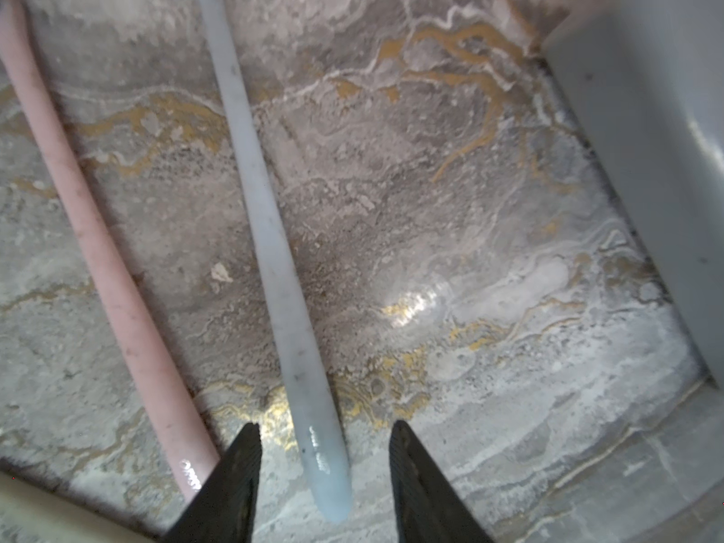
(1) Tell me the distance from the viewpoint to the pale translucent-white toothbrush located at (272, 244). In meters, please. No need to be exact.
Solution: 0.09m
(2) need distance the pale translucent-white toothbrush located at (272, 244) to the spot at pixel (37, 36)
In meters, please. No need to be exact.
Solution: 0.08m
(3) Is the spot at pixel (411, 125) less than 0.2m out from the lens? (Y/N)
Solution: Y
